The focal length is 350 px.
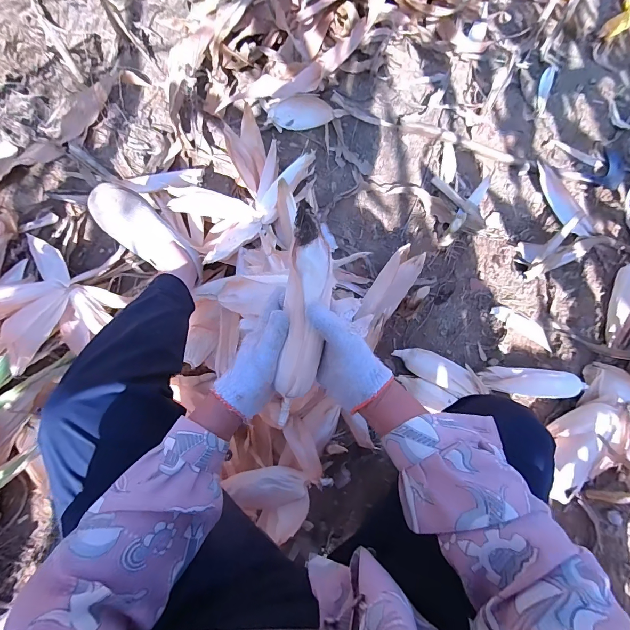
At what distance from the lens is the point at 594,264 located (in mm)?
857

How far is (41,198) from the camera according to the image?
833mm

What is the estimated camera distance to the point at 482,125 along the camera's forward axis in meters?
0.964

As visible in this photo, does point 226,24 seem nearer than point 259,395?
No

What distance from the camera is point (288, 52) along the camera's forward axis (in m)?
0.860

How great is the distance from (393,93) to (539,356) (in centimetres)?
79.4

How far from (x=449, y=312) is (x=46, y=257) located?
91.3cm

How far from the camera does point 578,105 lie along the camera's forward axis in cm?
102.3

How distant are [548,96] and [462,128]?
0.302 m

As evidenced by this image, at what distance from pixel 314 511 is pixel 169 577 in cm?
41.6

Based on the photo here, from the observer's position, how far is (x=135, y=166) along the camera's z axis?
0.897 m

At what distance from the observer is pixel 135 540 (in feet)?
1.062

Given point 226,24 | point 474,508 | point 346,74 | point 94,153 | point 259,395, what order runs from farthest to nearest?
point 346,74
point 94,153
point 226,24
point 259,395
point 474,508

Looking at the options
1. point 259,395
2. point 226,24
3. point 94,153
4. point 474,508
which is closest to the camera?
point 474,508

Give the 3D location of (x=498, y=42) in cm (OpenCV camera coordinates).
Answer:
(54.6, -81.0, 104.2)

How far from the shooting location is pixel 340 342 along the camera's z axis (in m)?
0.354

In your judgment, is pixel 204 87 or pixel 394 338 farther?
pixel 204 87

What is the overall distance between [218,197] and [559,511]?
989 millimetres

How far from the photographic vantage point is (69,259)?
0.818 meters

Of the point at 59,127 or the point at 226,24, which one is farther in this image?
the point at 59,127

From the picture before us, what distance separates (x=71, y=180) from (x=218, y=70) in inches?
17.77

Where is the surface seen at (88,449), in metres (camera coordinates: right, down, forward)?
(-0.234, 0.139, 0.362)

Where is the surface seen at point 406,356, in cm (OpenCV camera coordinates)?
(20.2, 9.2, 77.0)
